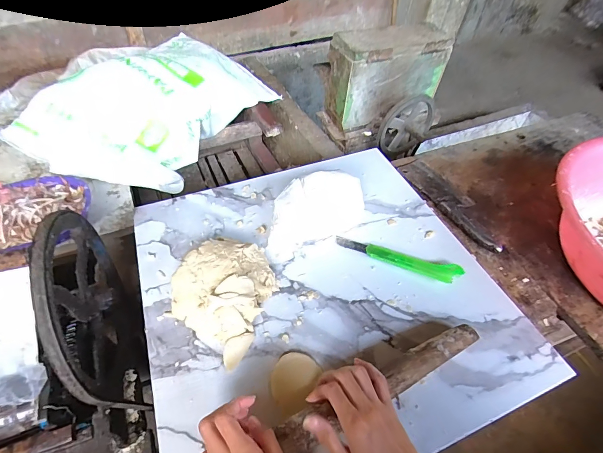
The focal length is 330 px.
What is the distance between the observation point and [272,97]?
1.138 metres

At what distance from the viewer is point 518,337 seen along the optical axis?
1.466 feet

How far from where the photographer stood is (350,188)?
54.1cm

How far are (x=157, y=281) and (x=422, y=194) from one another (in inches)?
19.25

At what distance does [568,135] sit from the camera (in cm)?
77.3

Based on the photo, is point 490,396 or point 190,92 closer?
point 490,396

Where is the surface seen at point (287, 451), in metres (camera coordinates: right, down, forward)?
(-0.014, 0.222, 0.326)

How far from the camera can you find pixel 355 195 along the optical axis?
1.790 ft

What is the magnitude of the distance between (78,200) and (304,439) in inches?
29.36

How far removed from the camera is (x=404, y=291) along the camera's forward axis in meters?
0.486

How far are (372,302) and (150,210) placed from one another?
0.403 meters

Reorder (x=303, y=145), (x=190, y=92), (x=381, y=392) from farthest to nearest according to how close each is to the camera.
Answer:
(x=303, y=145) → (x=190, y=92) → (x=381, y=392)

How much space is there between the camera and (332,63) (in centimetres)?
96.3

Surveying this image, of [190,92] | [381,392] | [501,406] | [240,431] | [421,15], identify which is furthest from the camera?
[421,15]

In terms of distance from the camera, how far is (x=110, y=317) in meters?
0.565

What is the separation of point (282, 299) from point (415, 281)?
0.662ft

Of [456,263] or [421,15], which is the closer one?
[456,263]

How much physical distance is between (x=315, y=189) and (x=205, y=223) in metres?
0.199

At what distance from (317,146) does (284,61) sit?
2.369 ft

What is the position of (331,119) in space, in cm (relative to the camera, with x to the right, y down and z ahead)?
(9.5, -34.2, 105.0)

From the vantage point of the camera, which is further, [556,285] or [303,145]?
[303,145]

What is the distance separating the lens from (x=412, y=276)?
0.499m

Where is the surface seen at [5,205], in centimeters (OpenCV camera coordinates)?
(-64.9, -4.7, 72.5)
